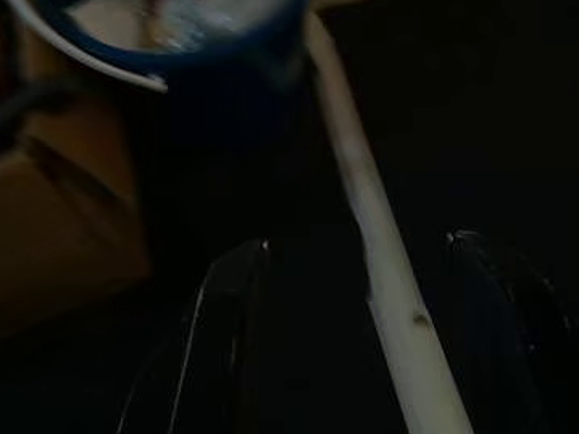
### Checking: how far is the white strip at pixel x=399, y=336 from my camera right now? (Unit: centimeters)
Around 77.2 centimeters.

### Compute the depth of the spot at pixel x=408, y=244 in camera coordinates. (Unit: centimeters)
Around 81.0 centimeters.

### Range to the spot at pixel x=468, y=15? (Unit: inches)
Around 36.1 inches.

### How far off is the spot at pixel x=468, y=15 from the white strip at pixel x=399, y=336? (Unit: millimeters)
Around 470 millimeters.

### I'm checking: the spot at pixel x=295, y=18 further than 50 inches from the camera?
No.

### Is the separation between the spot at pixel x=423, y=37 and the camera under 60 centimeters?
No.

